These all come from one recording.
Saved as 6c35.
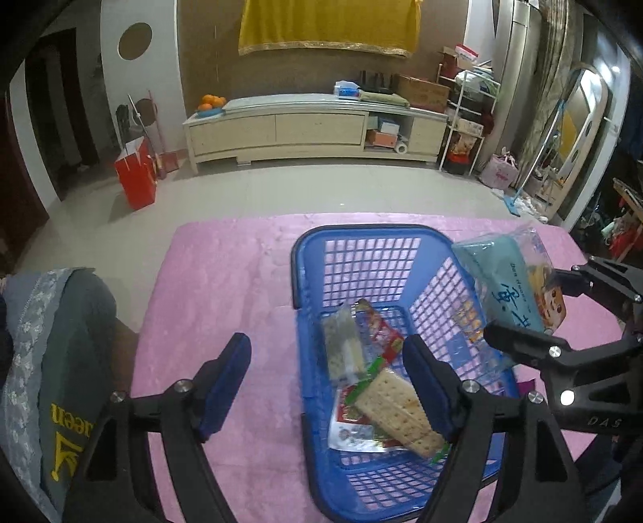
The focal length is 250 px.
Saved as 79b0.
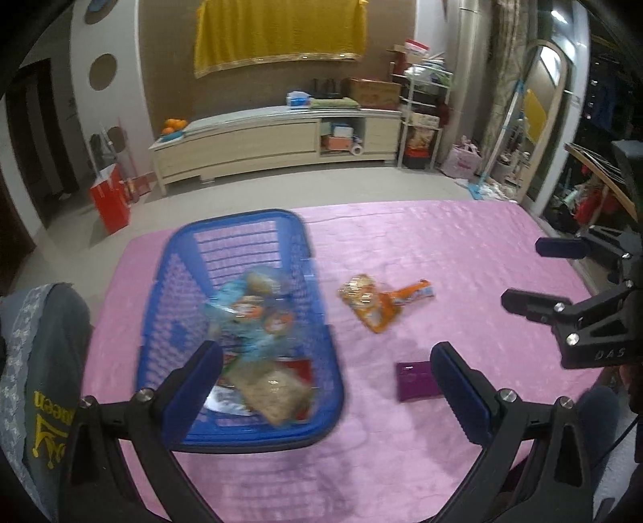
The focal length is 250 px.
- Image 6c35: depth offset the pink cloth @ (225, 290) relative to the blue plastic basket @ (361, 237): 89 mm
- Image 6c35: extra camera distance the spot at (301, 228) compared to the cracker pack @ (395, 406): 211 mm
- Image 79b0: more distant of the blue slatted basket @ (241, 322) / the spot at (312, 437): The blue slatted basket @ (241, 322)
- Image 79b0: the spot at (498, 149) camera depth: 1407 mm
